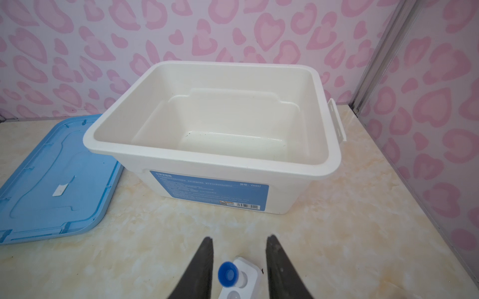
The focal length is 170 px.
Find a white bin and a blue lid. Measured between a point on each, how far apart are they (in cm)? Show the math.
White bin: at (227, 134), depth: about 44.9 cm
Blue lid: at (57, 192), depth: about 36.2 cm
Difference in the image plane: about 38.2 cm
Depth difference = 44.9 - 36.2 = 8.7 cm
Distance = sqrt(difference in the image plane^2 + depth difference^2) = sqrt(38.2^2 + 8.7^2) = 39.2 cm
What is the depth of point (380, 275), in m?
0.26
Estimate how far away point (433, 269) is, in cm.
25.9
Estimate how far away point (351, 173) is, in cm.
36.8
